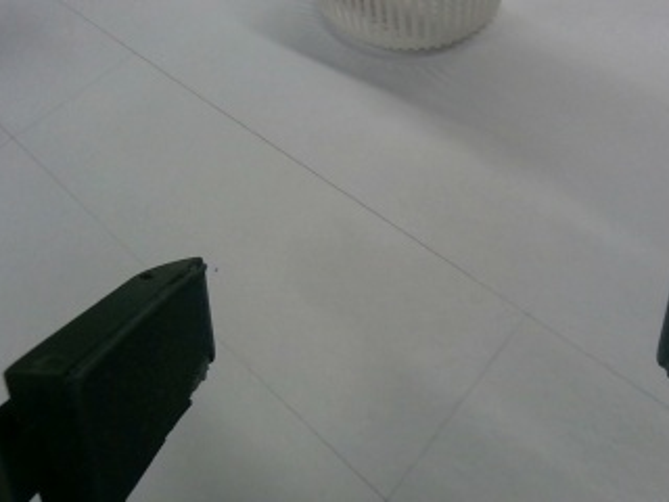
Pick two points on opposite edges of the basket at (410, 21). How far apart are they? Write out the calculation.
Real size ≈ 9.5 cm
Opposite edges: (331, 26), (486, 26)
Size in the image = 486 − 331 = 155 px
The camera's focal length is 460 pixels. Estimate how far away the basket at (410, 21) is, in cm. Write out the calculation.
Distance from the camera = focal length × real size / size in the image = 460 × 9.5 / 155 = 28.2 cm
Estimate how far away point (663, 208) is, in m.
0.206
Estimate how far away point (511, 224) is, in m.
0.211
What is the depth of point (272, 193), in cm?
23.4
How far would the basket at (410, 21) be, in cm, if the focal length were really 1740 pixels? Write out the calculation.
Distance from the camera = focal length × real size / size in the image = 1740 × 9.5 / 155 = 106.6 cm
